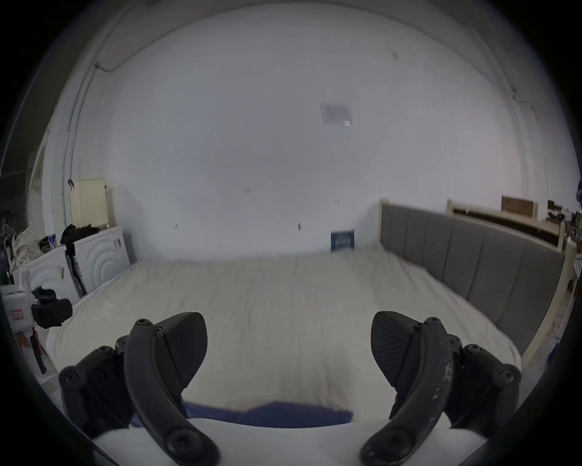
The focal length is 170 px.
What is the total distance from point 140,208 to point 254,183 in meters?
1.10

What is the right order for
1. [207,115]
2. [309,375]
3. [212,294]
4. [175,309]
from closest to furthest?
[309,375] → [175,309] → [212,294] → [207,115]

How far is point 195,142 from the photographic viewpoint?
1049mm

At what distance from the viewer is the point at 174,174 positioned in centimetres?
109.8

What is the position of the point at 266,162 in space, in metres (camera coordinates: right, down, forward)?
(-0.170, -0.484, 1.103)

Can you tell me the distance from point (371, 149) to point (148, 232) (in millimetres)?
1957

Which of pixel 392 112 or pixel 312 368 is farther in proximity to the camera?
pixel 392 112

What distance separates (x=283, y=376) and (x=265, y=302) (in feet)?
1.08

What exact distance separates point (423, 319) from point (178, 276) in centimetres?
121.1

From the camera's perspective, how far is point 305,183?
1.14 meters

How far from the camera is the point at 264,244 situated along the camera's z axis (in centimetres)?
122.7

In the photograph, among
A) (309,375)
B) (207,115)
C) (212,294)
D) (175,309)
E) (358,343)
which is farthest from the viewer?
(207,115)

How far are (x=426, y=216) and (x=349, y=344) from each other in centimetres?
64.1

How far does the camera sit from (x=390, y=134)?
3.443 ft

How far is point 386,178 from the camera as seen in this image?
1.13 metres

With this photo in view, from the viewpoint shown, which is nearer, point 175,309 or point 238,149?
point 175,309

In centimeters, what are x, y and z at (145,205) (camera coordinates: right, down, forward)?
(-128.5, -24.9, 114.2)

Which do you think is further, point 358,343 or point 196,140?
point 196,140

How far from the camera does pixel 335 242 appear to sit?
1.23 metres

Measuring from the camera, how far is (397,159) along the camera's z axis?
3.592ft

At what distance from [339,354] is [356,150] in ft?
3.96

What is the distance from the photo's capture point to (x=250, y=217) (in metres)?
1.18

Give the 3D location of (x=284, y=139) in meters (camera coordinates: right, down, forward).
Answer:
(-0.046, -0.646, 1.066)
